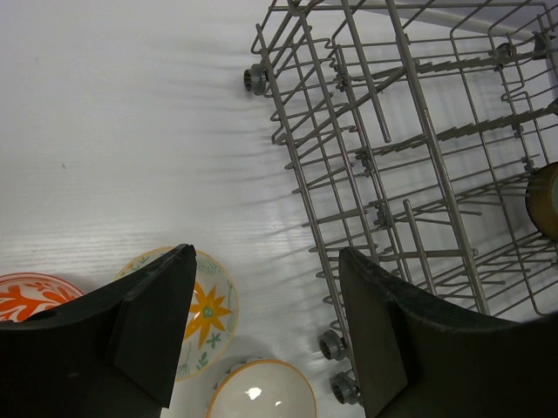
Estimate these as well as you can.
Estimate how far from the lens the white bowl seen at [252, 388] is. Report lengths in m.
0.357
